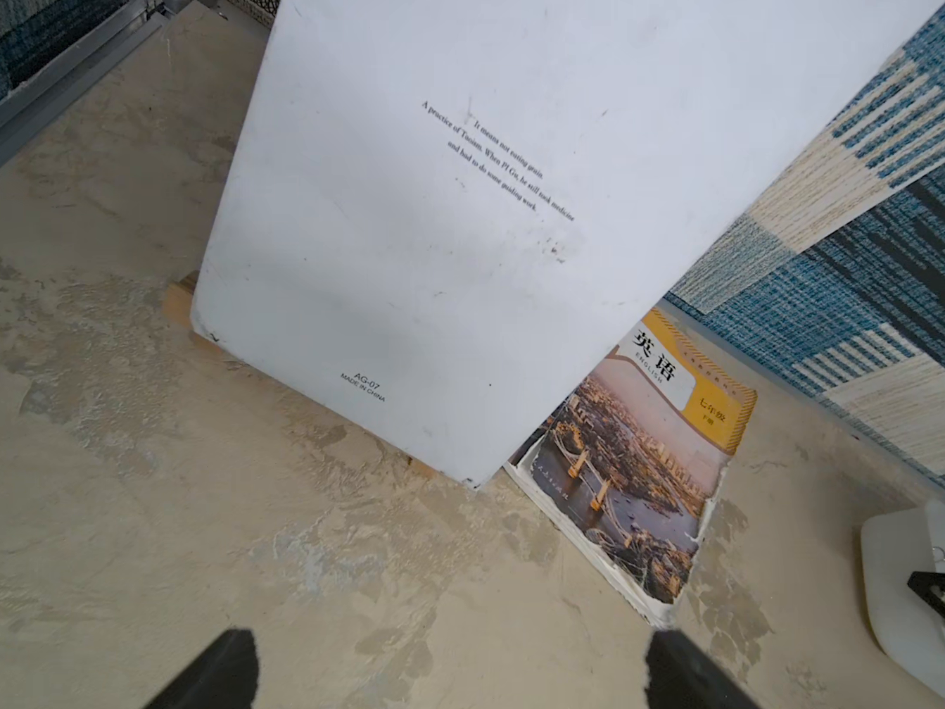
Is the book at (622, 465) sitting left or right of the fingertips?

Right

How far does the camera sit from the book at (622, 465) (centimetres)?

About 38.9cm

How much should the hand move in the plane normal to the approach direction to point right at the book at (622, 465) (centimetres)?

Right: 13.7cm / down: 14.2cm

